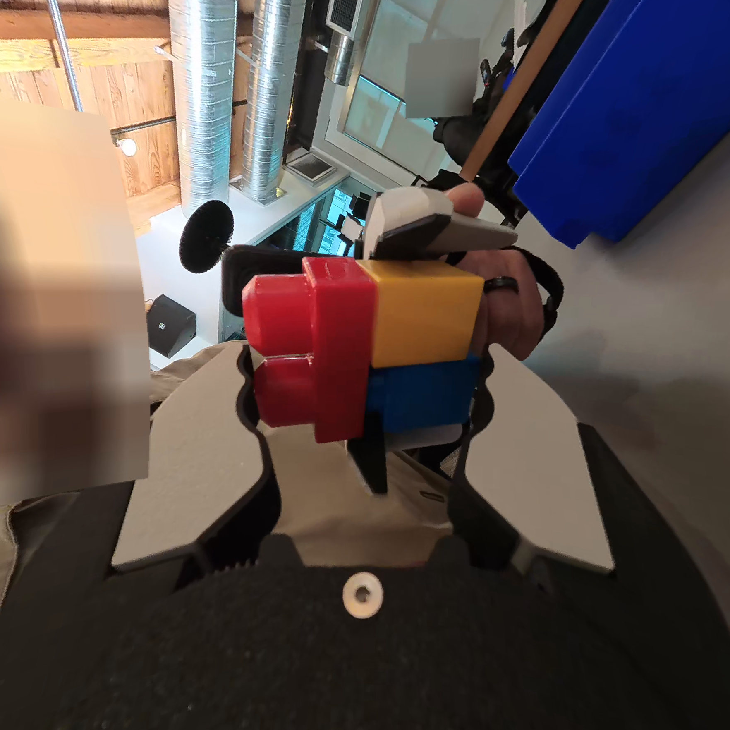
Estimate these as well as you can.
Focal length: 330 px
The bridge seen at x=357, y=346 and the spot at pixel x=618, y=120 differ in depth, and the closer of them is the bridge seen at x=357, y=346.
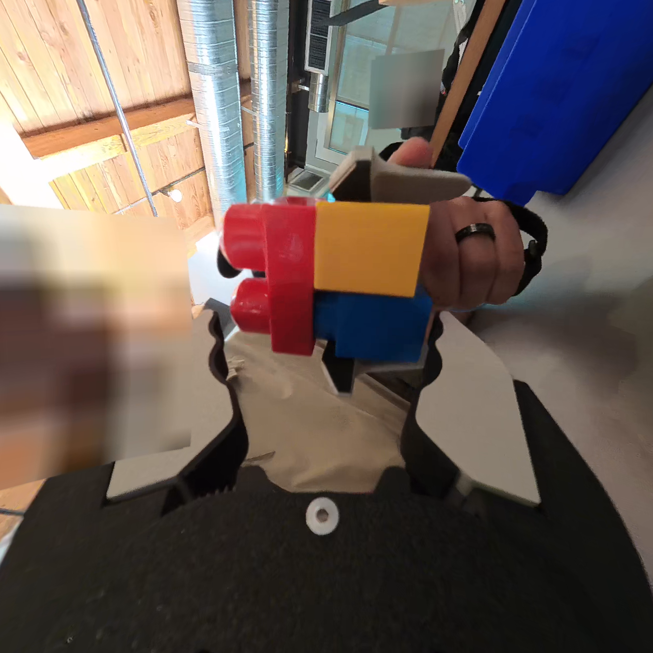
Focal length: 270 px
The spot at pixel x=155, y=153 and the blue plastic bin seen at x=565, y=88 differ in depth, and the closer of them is the blue plastic bin seen at x=565, y=88.
